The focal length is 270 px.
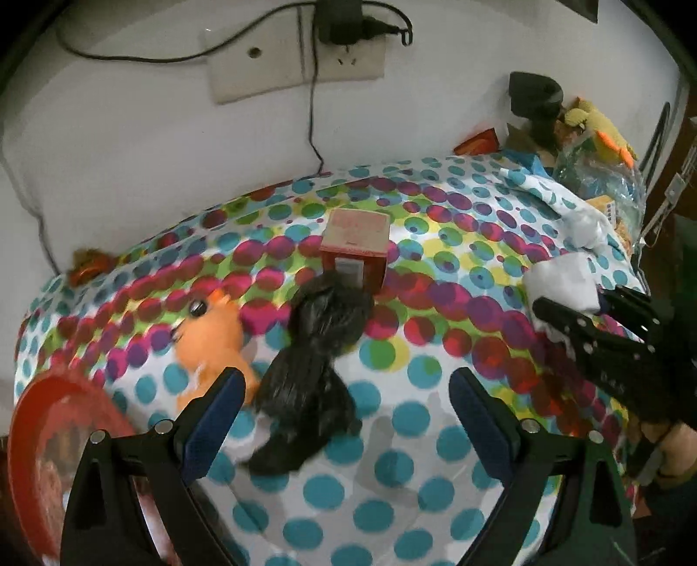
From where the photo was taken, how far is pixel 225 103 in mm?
182

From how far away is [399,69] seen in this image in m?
0.21

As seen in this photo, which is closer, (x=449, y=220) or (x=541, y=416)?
(x=541, y=416)

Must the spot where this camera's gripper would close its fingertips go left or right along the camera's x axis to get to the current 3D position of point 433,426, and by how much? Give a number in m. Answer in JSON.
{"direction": "right", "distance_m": 0.055}

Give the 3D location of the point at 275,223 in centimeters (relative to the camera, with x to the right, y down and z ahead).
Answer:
(-7.0, -7.1, 24.8)

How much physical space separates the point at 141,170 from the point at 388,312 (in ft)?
0.90

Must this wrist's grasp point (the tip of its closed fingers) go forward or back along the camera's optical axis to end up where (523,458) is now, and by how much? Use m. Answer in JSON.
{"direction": "back", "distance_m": 0.078}

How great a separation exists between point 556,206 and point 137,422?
481 millimetres

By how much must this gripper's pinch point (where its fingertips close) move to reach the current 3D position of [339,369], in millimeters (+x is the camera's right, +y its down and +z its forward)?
(-5, 14, 42)

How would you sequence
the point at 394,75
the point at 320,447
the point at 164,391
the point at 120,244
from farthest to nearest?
the point at 120,244
the point at 394,75
the point at 164,391
the point at 320,447

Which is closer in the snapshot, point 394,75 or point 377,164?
point 394,75

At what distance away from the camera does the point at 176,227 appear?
9.88 inches

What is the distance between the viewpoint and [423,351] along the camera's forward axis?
0.18m

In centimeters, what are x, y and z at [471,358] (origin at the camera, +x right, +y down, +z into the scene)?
(8.8, 4.5, 17.4)

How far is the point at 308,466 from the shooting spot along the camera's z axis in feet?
0.45

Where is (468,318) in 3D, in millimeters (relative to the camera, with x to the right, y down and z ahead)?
(93, 17, 191)

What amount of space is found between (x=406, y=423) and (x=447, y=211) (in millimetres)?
211

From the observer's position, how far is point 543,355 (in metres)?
0.17

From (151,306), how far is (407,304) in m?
0.22

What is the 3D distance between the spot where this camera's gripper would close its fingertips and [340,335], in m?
0.03

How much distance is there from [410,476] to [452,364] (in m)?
0.08

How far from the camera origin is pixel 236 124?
0.672ft

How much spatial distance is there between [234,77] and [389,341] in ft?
0.85

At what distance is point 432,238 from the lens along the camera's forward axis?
0.775ft

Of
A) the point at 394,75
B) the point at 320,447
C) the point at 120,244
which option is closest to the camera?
the point at 320,447

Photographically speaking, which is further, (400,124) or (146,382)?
(400,124)

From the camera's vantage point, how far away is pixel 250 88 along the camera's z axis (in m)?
0.18
